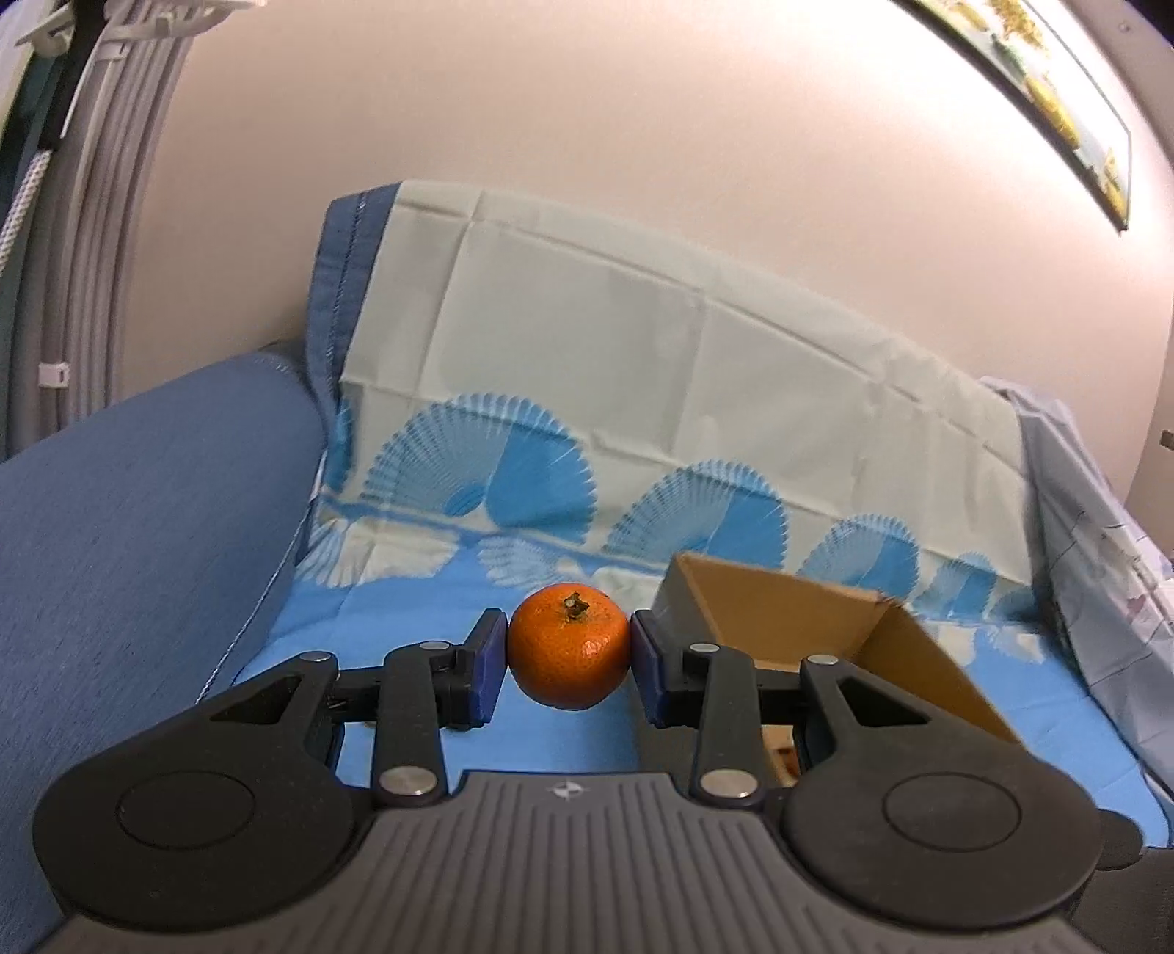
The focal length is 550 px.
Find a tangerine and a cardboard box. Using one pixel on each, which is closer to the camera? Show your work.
Tangerine: at (569, 647), depth: about 13.9 cm
Cardboard box: at (776, 617), depth: about 51.6 cm
Comparison: 13.9 < 51.6
Answer: tangerine
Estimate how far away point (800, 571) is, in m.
0.756
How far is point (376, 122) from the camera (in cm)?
63.2
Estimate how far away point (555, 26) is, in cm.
61.0
